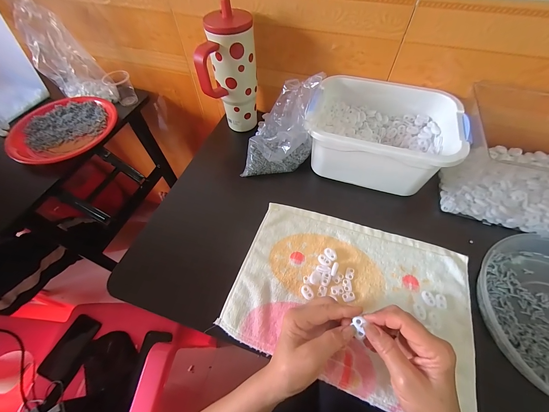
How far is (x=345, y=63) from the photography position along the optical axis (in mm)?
468

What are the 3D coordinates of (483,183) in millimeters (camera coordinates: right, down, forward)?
(393, -42, 445)

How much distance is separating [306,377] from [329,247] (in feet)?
0.634

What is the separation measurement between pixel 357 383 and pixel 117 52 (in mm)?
899

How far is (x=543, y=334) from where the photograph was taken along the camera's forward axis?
12.69 inches

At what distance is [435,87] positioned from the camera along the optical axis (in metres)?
0.446

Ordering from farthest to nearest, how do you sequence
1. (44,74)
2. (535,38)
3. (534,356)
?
(44,74) > (535,38) > (534,356)

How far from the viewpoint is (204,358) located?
0.974m

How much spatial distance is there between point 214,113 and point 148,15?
0.861ft

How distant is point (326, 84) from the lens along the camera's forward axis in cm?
48.3

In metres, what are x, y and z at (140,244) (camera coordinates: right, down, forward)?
(-0.232, 0.067, 0.410)

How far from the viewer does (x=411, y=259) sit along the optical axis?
1.257 ft

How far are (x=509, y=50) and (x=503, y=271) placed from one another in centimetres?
34.7

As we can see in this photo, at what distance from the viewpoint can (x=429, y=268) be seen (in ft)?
1.231

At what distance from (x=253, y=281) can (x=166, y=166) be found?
66.3 centimetres

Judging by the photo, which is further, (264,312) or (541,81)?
(541,81)

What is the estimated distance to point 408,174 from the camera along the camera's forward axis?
40.1 cm

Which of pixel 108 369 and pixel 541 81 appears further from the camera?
pixel 108 369

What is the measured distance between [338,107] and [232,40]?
0.780ft

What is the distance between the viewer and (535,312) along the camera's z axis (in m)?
0.339

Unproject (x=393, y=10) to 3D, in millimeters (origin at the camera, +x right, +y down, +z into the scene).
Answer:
(191, -314, 381)

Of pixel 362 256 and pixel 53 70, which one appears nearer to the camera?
pixel 362 256

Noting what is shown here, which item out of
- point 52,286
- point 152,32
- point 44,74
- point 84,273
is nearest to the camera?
point 152,32
